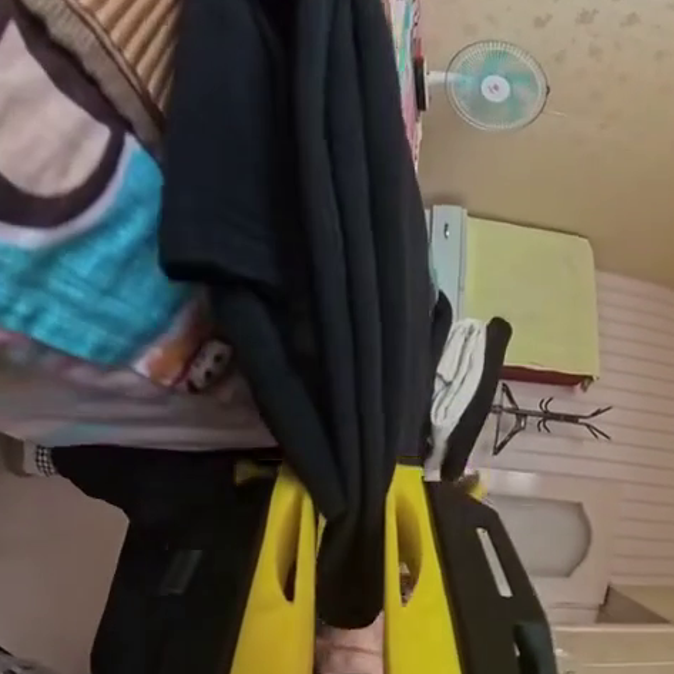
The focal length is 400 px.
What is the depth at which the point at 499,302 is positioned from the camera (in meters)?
2.555

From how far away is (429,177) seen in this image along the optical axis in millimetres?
2455

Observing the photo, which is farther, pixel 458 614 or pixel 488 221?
pixel 488 221

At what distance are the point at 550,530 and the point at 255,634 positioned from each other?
9.724 feet

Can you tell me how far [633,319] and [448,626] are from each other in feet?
11.800

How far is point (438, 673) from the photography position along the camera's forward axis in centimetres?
5.1

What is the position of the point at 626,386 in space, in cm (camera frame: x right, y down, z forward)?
(218.3, 22.8, 260.2)

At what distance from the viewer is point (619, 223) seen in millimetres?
2395

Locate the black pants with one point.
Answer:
[294,203]

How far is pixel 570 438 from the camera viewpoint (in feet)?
8.281

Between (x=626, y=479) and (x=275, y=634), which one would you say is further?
(x=626, y=479)

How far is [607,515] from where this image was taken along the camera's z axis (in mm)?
2275

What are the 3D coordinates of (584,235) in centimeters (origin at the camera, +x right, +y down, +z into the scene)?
(173.6, -84.4, 263.4)

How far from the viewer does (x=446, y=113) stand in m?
1.975

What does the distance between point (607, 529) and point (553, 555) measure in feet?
1.543

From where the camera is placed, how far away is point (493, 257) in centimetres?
265.1

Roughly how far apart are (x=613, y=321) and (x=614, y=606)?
7.039ft
